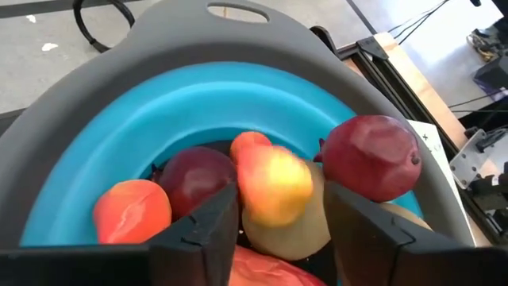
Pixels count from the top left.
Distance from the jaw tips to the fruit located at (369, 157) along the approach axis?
Roughly 0.012 meters ahead of the tips.
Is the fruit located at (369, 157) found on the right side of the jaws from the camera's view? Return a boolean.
true
